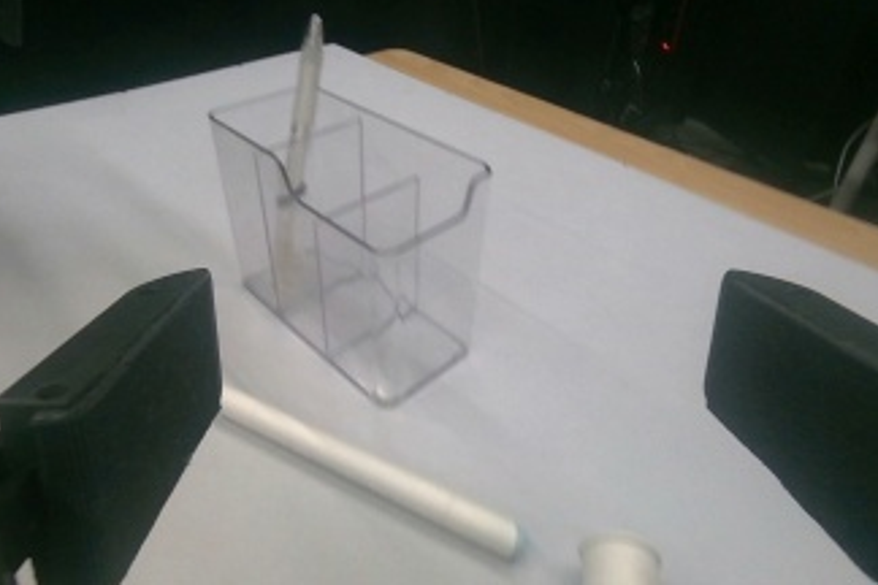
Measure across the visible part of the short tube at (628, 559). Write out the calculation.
Physical size ≈ 2.5 cm
Edge pixels: (581, 559), (659, 559)
Size in the image = 659 - 581 = 78 px
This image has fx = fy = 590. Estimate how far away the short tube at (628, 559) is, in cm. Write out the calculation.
Distance = focal length · physical size / size in the image = 590 · 2.5 / 78 = 18.9 cm
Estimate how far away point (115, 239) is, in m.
0.366
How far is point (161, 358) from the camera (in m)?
0.073
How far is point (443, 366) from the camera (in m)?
0.287
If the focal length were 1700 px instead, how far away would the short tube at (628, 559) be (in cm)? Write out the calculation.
Distance = focal length · physical size / size in the image = 1700 · 2.5 / 78 = 54.5 cm
